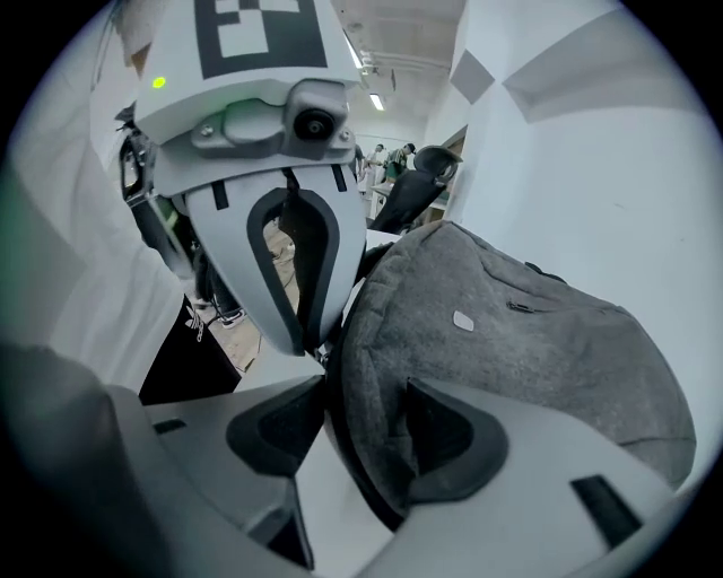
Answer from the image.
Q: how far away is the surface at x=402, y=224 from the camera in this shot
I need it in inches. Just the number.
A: 39.8
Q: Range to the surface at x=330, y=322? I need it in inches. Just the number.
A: 4.0
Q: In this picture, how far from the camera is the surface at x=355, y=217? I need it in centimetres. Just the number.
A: 10.1
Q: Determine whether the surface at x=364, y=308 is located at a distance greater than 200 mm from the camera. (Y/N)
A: N
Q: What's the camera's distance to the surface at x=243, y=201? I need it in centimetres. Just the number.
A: 6.5
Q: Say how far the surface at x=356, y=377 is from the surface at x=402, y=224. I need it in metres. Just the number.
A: 1.062
